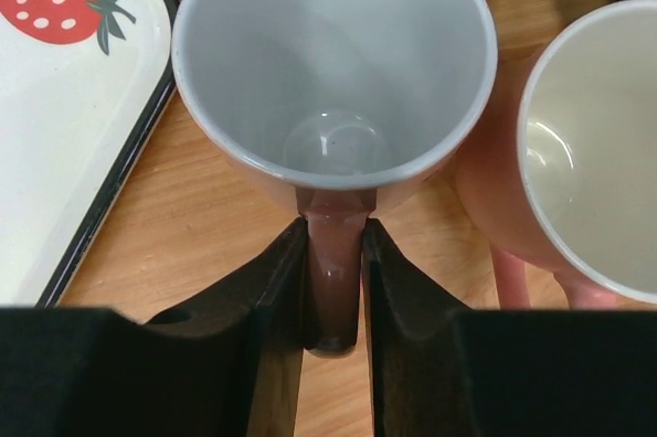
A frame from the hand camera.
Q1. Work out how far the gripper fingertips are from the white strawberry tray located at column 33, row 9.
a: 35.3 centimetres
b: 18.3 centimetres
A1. b

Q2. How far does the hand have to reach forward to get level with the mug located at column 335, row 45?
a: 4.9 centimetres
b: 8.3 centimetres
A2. a

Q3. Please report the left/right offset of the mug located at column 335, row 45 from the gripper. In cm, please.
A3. 0.1 centimetres left

